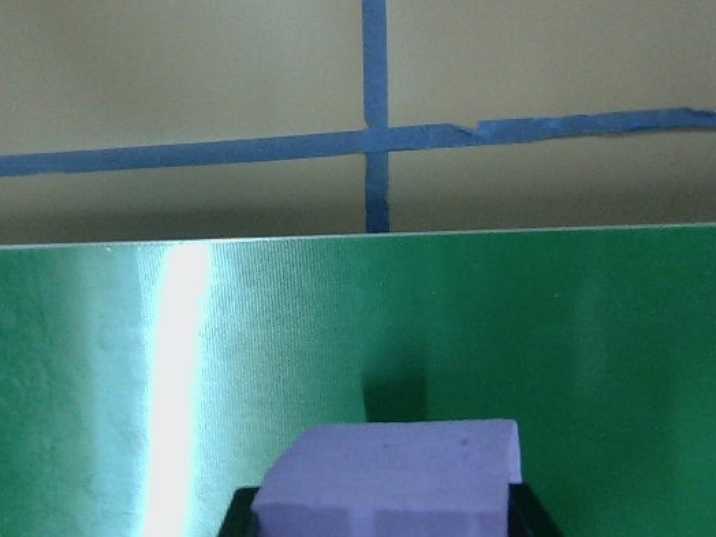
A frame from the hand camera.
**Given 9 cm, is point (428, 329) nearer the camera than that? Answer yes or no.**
No.

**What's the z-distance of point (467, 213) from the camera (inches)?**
10.4 in, roughly.

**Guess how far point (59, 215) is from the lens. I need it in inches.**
The camera is 11.7 in from point (59, 215).

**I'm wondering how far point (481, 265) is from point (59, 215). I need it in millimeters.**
roughly 207 mm

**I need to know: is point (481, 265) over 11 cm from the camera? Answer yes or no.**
Yes.

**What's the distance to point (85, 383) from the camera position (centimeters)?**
The depth is 22.4 cm.

